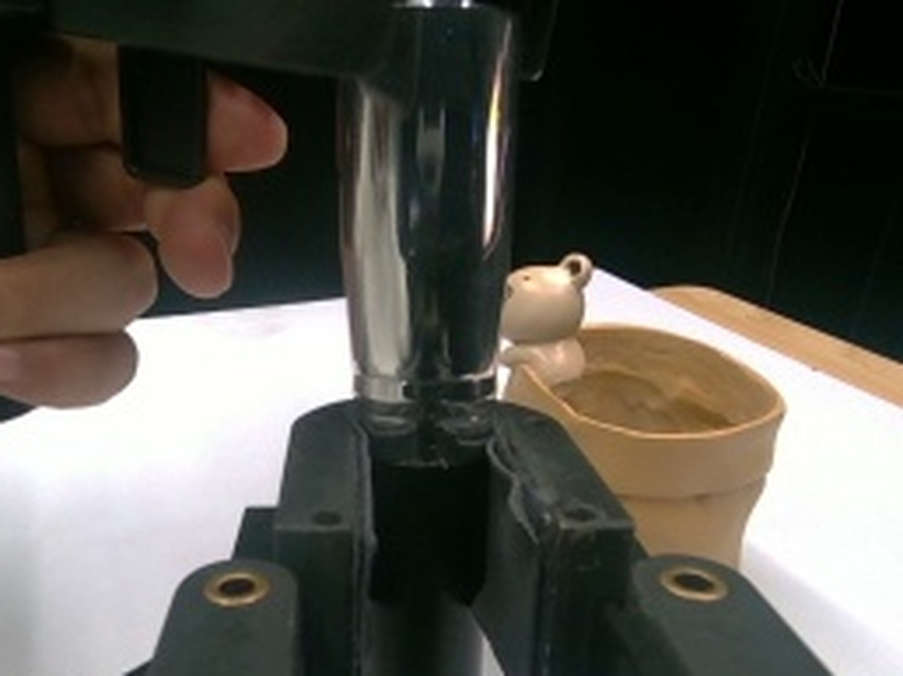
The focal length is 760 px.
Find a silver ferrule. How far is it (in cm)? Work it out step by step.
Position in the image: (425, 110)
Opposite edges: (340, 219), (508, 223)
Span in the image = √((508 - 340)² + (223 - 219)²) = 168 px
True span ≈ 1.7 cm
Depth = focal length · true span / span in the image = 760 · 1.7 / 168 = 7.7 cm
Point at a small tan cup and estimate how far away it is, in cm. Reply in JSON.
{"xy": [670, 411], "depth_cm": 24.5}
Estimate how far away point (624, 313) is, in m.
0.490
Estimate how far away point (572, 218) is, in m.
1.235
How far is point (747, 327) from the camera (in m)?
0.519
